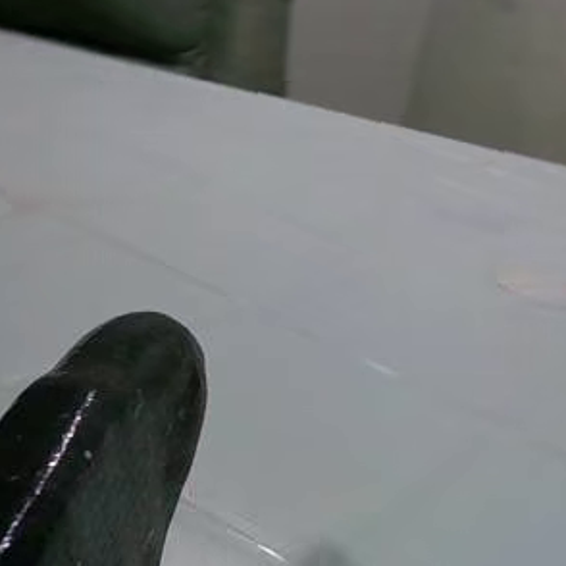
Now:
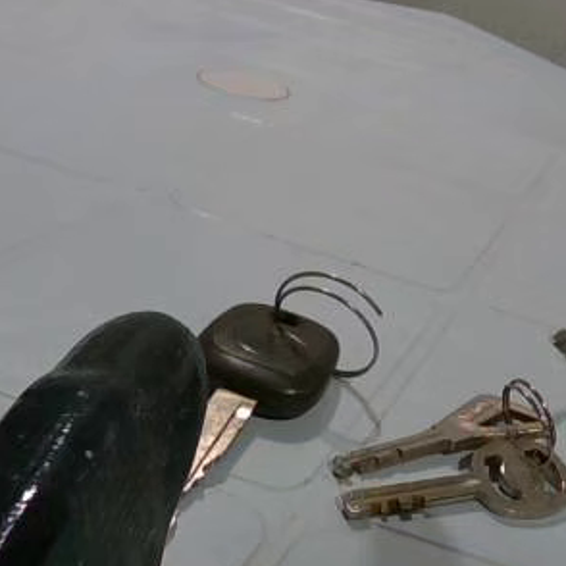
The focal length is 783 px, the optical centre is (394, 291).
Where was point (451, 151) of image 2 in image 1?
out of view
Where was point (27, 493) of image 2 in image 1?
on the gripper
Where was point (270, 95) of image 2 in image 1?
[561, 301]
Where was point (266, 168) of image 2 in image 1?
out of view
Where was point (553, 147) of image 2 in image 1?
out of view
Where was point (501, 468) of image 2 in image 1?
out of view
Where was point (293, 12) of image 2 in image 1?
[535, 190]
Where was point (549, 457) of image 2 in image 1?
out of view
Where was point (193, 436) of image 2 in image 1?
on the gripper
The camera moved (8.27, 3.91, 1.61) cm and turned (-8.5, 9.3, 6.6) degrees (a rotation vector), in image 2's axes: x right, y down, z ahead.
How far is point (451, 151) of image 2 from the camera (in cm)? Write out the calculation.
Same point in image 1: out of view, so can't triangulate
Depth by eye ≈ 40.4 cm
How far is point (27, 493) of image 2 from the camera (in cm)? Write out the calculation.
Same point in image 1: it moves with the camera, so can't triangulate
Depth by eye ≈ 6.2 cm
